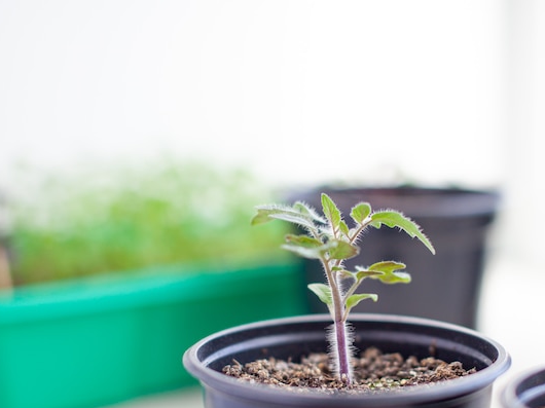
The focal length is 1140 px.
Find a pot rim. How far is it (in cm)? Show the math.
Position in the image: (347, 397)
Endpoints: (189, 372), (510, 363)
Span in pixels = √((510 - 189)² + (372 - 363)²) = 321 px
Physical span ≈ 9.8 cm
Depth = focal length × physical span / span in pixels = 1140 × 9.8 / 321 = 34.8 cm
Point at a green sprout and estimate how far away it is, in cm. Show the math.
Position in the image: (334, 259)
Endpoints: (324, 193), (351, 380)
Span in pixels = √((351 - 324)² + (380 - 193)²) = 189 px
Physical span ≈ 6.2 cm
Depth = focal length × physical span / span in pixels = 1140 × 6.2 / 189 = 37.4 cm
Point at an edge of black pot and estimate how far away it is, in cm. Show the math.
Position in the image: (365, 335)
Endpoints: (183, 357), (507, 357)
Span in pixels = 507 - 183 = 324 px
Physical span ≈ 11.4 cm
Depth = focal length × physical span / span in pixels = 1140 × 11.4 / 324 = 40.1 cm
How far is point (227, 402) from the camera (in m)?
0.364
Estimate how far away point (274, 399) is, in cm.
34.8
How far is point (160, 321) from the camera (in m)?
0.606
